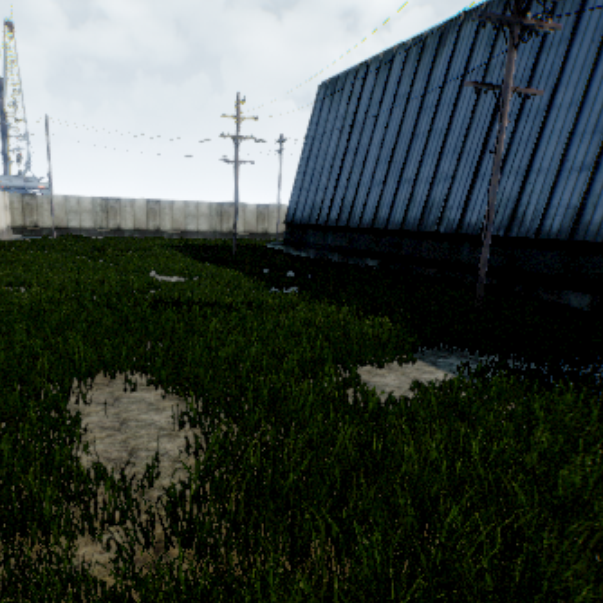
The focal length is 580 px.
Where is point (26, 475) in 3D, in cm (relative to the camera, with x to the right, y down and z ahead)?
(-244, 154, 480)

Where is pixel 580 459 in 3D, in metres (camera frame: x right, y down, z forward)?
(2.86, 1.66, 5.98)

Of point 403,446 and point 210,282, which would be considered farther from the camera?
point 210,282

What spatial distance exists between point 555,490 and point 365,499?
2050mm

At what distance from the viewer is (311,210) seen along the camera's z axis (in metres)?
39.4

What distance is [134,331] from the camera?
11.6 m

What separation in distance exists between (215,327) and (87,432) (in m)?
5.23

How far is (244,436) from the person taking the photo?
611 centimetres

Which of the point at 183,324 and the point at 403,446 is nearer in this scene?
the point at 403,446

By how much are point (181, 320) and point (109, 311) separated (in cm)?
204

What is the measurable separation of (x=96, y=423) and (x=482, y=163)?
21168 mm

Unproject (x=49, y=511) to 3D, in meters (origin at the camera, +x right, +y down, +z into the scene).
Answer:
(-2.11, 1.76, 4.50)

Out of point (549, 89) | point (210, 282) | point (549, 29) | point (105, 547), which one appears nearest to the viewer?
point (105, 547)

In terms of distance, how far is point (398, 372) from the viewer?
1036 cm

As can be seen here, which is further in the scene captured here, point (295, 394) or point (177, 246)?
point (177, 246)

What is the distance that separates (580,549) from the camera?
4220 mm

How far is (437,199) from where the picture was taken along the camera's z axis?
87.7 feet

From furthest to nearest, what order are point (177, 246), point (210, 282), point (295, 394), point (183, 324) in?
1. point (177, 246)
2. point (210, 282)
3. point (183, 324)
4. point (295, 394)

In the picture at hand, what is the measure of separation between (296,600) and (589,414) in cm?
521

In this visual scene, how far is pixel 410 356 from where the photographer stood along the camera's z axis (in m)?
10.9

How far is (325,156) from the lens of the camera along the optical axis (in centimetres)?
3923

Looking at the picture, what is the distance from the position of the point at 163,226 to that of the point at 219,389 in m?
51.1

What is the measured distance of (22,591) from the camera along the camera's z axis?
3.55 metres
